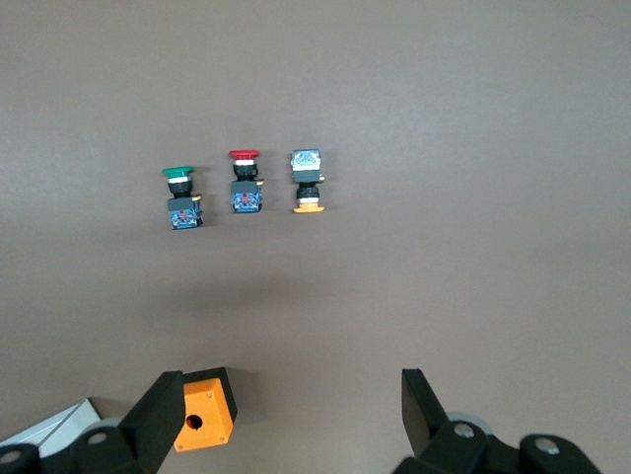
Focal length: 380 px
Give an estimate of the distance between point 198,115 and point 513,282. Report lengths in m.
0.47

Depth of point 168,446 from the viewer? Report lengths in m.
0.13

Need the closer of point 117,119 and point 19,407 to the camera.
point 117,119

Could you estimate how far point 48,347 is from the camera? Report lengths in m.
0.55

